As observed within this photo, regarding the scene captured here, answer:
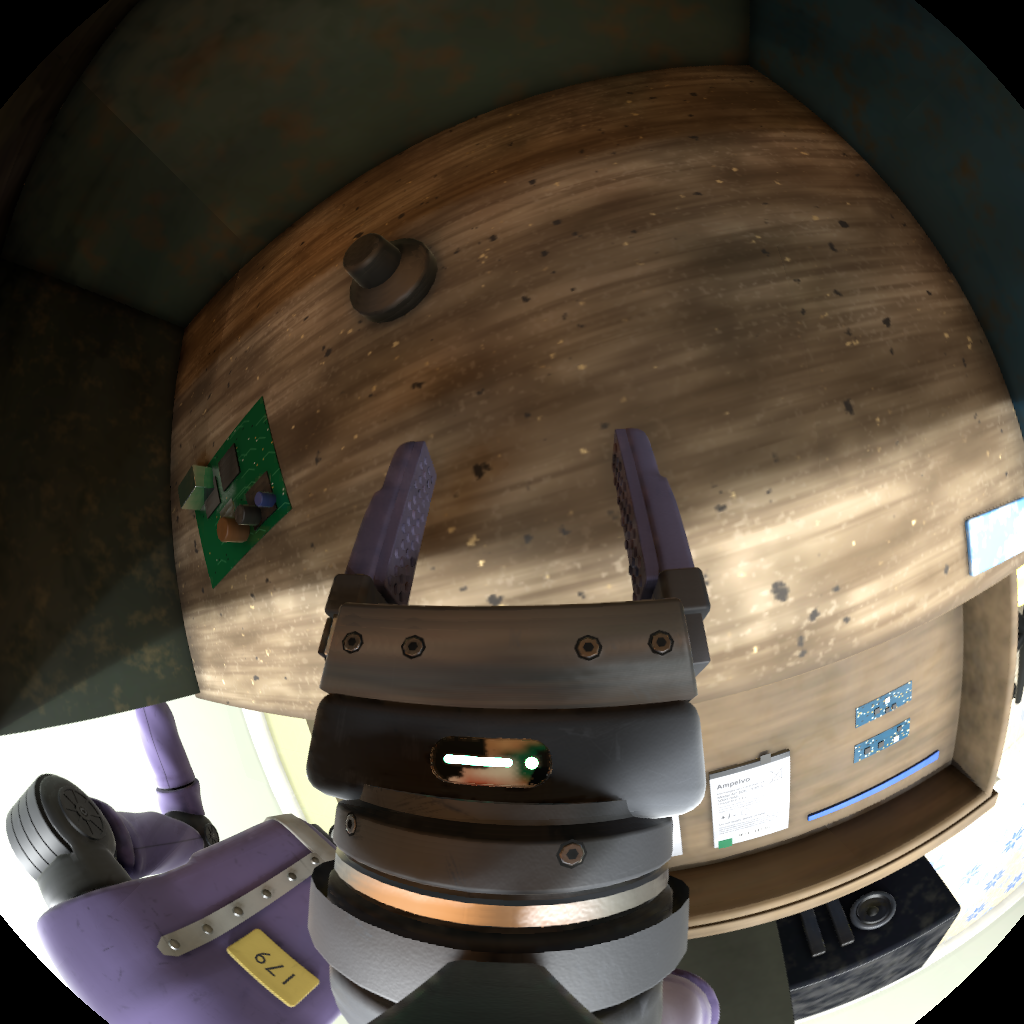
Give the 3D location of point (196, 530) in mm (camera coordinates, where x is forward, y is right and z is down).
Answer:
(271, -282, 17)

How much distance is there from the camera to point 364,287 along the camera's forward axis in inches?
7.67

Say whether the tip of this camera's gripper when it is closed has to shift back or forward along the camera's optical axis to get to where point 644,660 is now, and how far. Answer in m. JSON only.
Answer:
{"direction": "back", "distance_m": 0.068}

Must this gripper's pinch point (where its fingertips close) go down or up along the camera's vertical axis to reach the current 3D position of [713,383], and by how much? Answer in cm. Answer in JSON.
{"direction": "up", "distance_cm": 3.8}

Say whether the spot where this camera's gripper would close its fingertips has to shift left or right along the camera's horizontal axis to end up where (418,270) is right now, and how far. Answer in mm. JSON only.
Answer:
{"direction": "left", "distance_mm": 56}

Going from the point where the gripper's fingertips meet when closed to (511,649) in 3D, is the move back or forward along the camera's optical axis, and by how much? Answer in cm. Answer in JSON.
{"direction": "back", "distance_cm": 6.3}

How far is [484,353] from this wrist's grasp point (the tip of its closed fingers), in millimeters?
88

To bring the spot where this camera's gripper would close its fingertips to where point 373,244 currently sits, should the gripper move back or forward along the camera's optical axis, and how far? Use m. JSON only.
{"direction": "forward", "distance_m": 0.043}

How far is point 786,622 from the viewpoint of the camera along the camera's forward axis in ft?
0.450

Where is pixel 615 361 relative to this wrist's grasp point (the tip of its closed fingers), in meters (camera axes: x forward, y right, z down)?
(0.040, 0.045, -0.050)

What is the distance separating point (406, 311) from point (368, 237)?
5.2 centimetres

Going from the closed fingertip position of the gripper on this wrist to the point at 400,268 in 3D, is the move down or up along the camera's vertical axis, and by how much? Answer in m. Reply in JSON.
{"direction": "up", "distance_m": 0.120}

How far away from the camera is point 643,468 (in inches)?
4.13

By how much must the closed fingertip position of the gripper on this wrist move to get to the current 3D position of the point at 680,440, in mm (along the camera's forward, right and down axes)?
(29, 70, -11)

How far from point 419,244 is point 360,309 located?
0.176 ft

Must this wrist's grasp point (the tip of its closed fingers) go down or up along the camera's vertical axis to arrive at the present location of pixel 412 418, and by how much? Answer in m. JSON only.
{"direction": "up", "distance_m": 0.030}

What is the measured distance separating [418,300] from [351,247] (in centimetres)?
5.4

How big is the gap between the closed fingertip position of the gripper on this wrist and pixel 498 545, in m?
0.063

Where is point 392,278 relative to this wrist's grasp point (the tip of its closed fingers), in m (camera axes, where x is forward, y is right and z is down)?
(0.062, -0.071, -0.114)

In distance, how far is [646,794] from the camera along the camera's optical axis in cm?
4.6
